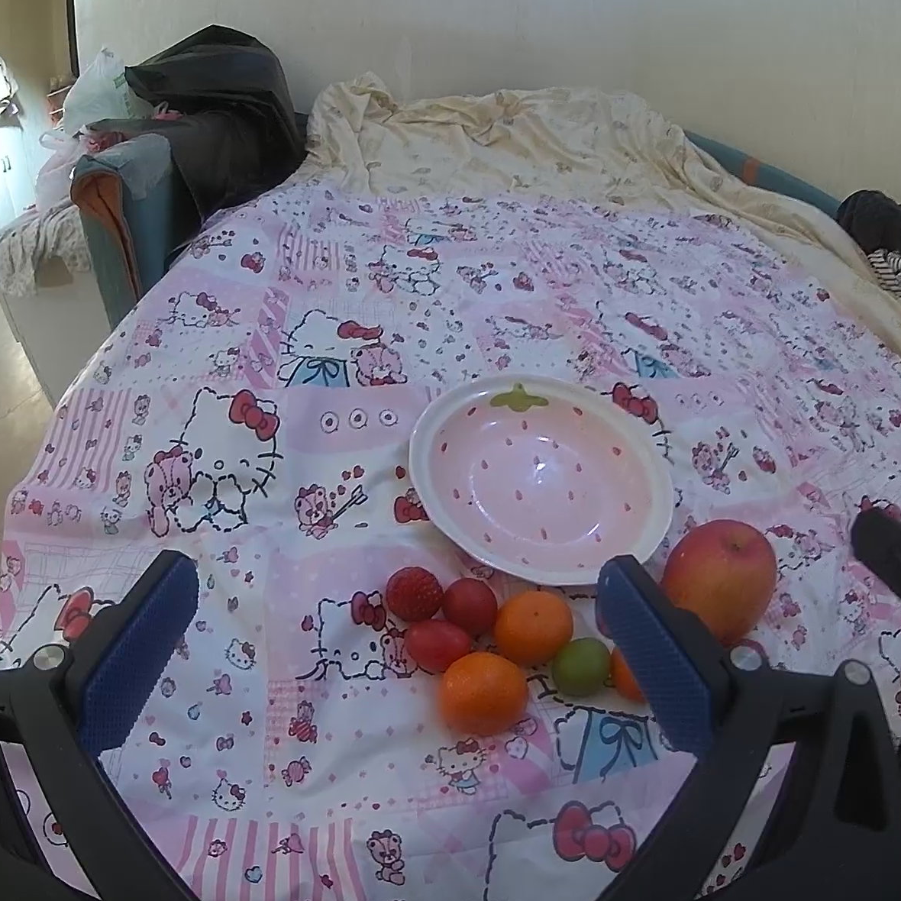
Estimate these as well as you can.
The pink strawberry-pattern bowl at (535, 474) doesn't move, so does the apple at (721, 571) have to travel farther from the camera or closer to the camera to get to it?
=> farther
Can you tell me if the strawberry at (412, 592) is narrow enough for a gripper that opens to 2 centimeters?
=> no
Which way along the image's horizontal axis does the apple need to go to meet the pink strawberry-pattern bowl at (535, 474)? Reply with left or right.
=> left
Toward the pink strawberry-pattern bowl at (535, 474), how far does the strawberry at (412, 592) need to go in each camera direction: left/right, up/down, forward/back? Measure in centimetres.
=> right by 9.7 centimeters, then up by 5.2 centimeters, then forward by 10.4 centimeters
